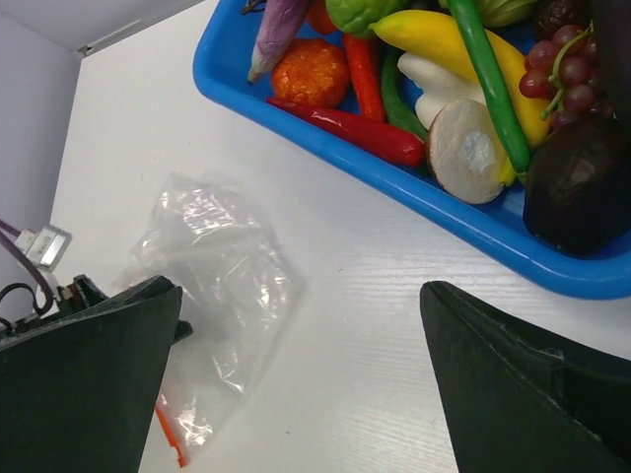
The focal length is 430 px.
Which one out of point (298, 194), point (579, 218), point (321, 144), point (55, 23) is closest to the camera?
point (579, 218)

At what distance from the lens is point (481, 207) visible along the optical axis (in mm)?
336

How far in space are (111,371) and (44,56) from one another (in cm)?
92.4

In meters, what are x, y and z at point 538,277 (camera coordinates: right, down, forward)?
(0.110, 0.020, 0.210)

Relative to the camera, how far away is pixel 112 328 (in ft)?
0.320

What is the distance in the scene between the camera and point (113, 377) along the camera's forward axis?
0.324 ft

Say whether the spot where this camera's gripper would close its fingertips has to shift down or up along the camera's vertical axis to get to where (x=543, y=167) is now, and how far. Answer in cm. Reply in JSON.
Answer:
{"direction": "up", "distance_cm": 6.1}

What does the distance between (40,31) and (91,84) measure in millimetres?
157

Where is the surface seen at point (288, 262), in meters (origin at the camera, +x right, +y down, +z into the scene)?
(-0.029, 0.027, 0.449)

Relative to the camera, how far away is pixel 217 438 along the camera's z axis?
1.499 feet

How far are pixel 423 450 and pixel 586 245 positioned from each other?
0.658 ft

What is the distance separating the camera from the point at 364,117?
1.223ft

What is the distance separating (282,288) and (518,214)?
234 millimetres

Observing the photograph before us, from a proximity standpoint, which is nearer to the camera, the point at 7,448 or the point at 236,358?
the point at 7,448

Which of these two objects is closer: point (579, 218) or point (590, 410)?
point (590, 410)

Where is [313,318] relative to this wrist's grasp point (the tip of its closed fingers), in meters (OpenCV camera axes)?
(0.004, 0.063, 0.270)

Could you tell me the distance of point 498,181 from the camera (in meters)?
0.325

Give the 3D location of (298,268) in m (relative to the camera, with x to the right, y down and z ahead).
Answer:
(-0.018, 0.033, 0.440)

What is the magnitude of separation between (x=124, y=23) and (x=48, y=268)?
1.801 feet

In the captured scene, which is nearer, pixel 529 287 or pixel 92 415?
pixel 92 415

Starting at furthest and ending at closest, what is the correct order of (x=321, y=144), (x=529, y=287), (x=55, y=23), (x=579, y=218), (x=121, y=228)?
1. (x=55, y=23)
2. (x=121, y=228)
3. (x=529, y=287)
4. (x=321, y=144)
5. (x=579, y=218)

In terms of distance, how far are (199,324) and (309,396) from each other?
169mm

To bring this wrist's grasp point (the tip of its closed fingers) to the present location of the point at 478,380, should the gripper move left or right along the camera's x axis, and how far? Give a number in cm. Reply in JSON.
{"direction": "right", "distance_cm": 4.5}

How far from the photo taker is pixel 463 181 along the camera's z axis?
314 millimetres

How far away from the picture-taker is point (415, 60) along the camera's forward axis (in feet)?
1.159

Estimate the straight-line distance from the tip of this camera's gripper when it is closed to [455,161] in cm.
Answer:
20.9

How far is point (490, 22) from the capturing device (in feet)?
1.064
